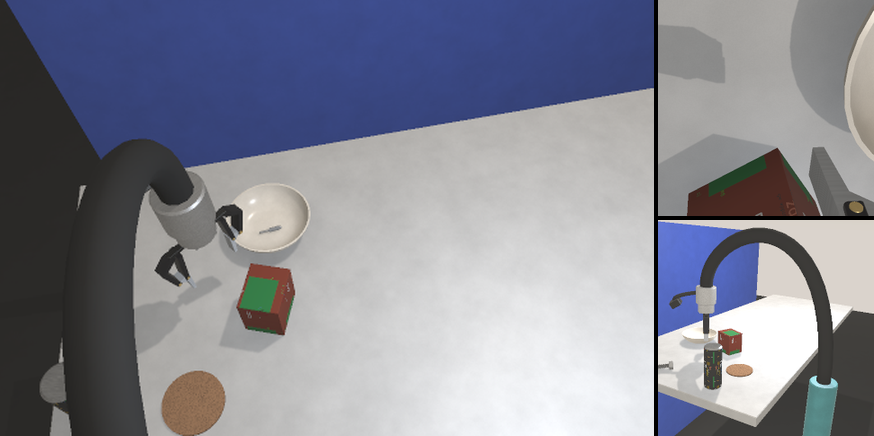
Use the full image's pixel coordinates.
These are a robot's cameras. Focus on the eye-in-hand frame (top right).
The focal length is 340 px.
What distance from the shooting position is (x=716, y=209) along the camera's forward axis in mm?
222

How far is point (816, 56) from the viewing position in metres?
0.210

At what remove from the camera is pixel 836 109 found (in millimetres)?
231

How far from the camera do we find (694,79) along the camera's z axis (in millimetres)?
205

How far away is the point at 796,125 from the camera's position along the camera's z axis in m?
0.233

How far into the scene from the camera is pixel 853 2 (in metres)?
0.197

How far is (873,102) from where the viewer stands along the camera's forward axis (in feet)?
0.716

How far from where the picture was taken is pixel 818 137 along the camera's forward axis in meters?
0.241

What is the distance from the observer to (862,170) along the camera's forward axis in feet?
0.862
